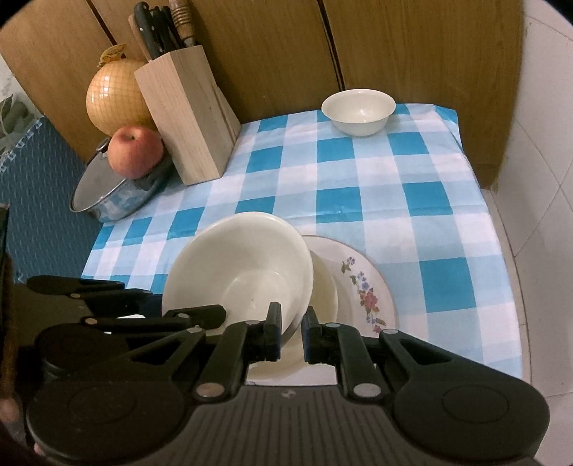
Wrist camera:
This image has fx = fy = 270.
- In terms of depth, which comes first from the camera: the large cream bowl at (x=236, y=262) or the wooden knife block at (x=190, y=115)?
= large cream bowl
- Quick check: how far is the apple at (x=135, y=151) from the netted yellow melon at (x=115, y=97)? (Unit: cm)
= 11.7
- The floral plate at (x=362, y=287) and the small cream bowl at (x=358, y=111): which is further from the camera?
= small cream bowl
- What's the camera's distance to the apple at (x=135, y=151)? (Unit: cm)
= 30.0
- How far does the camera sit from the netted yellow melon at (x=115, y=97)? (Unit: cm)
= 29.6
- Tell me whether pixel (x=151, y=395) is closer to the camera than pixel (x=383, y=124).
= yes
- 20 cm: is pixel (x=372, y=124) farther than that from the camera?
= yes
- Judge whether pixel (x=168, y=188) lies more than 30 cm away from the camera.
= yes
